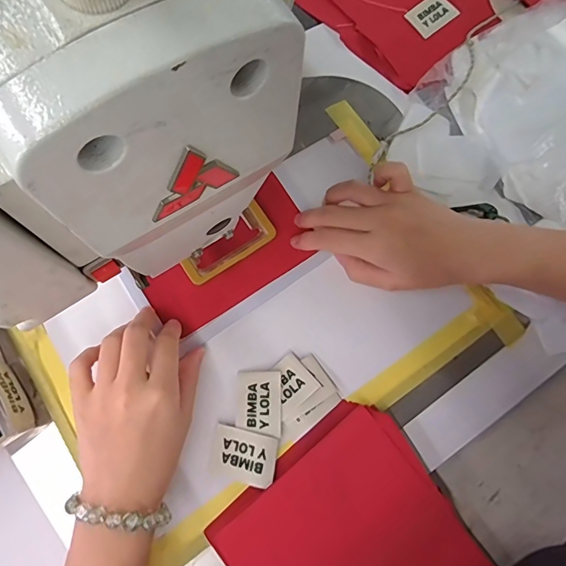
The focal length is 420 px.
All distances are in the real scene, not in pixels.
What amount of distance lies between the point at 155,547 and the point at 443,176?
1.258 ft

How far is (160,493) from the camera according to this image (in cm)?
27.5

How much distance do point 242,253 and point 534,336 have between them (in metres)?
0.261

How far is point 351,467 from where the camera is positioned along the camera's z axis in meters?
0.327

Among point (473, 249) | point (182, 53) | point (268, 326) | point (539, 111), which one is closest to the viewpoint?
point (182, 53)

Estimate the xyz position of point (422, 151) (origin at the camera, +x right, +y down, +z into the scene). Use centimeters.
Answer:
(12.9, -12.5, 39.2)

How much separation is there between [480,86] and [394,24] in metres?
0.111

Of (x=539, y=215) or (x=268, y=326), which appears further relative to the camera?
(x=539, y=215)

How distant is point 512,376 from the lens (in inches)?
15.07

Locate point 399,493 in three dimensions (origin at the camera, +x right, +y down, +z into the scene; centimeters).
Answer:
(8.3, 15.2, 33.0)

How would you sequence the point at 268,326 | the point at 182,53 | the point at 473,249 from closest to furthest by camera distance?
1. the point at 182,53
2. the point at 473,249
3. the point at 268,326

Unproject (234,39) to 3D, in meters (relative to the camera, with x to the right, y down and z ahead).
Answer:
(-0.013, -0.065, 0.104)

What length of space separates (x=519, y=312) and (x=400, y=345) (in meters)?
0.112

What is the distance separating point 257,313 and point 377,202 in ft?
0.425

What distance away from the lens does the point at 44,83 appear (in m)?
0.094

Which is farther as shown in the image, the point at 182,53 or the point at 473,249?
the point at 473,249

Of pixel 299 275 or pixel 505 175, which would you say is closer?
pixel 299 275

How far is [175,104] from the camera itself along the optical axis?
0.111 metres

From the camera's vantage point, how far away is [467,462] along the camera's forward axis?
375mm

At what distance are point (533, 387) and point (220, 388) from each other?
0.268m

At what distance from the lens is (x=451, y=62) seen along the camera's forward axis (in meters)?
0.396

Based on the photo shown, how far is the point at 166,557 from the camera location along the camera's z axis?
0.308 m

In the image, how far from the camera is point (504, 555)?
1.200ft
